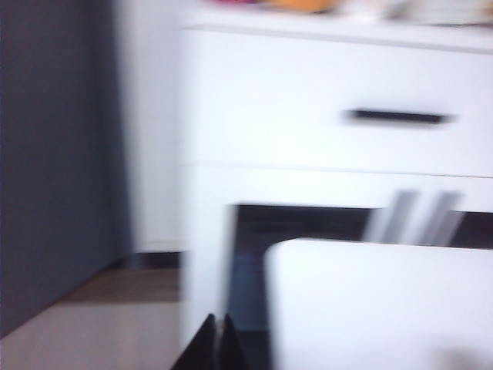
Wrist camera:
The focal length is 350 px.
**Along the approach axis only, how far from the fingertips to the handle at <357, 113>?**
About 16.2 inches

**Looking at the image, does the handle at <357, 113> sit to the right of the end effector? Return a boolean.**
True

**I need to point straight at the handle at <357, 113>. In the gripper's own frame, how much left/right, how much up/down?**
5.9 inches to the right / 2.7 inches down

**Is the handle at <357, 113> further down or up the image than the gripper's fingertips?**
Up

